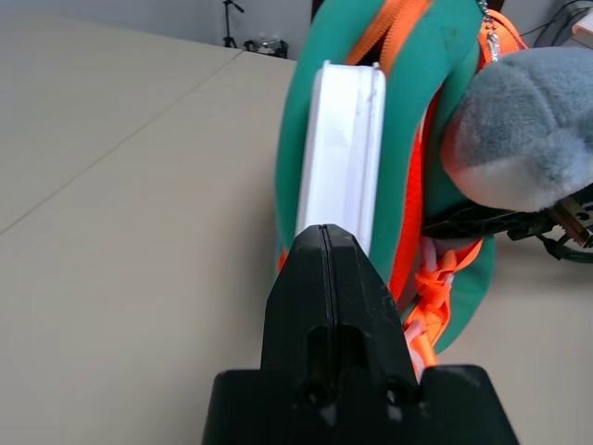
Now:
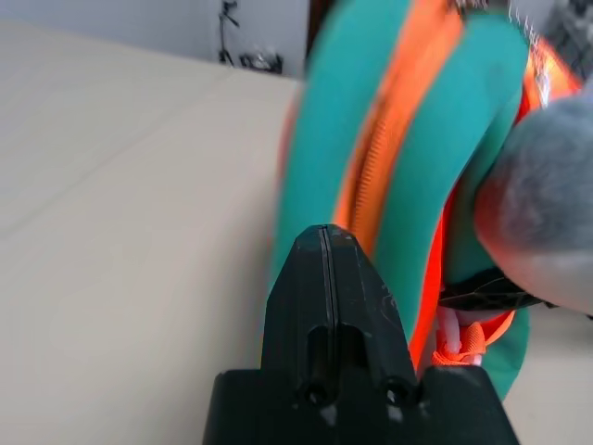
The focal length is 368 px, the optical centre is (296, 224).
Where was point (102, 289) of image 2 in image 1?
[129, 242]
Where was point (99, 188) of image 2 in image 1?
[121, 159]
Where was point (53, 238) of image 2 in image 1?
[84, 200]
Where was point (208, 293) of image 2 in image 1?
[221, 246]
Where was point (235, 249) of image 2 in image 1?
[244, 211]
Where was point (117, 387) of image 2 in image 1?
[146, 317]
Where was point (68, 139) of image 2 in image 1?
[90, 116]
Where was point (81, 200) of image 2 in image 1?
[106, 169]
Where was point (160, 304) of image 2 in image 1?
[180, 254]
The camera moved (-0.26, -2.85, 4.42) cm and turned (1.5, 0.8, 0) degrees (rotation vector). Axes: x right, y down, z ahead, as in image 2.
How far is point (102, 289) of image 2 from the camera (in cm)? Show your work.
In image 1: (129, 242)
Lens distortion: small
Corrected for the turn = (129, 242) rotated by (-1.5, -0.8, 0) degrees = (122, 252)
Disparity in y = 252 - 289 = -37 px
Pixels from centre = 252 - 224 = 28 px
Depth = (focal length * move down - pixels from centre * move ahead) / disparity = (368 * (-2.85) - 28 * 4.42) / (-37) = (-1048.8 - 123.76) / (-37) = -1172.56 / (-37) = 31.7 cm
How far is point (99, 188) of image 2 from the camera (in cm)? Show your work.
In image 1: (121, 159)
Lens distortion: small
Corrected for the turn = (121, 159) rotated by (-1.5, -0.8, 0) degrees = (115, 168)
Disparity in y = 168 - 188 = -20 px
Pixels from centre = 168 - 224 = -56 px
Depth = (focal length * move down - pixels from centre * move ahead) / disparity = (368 * (-2.85) - (-56) * 4.42) / (-20) = (-1048.8 - (-247.52)) / (-20) = -801.28 / (-20) = 40.1 cm
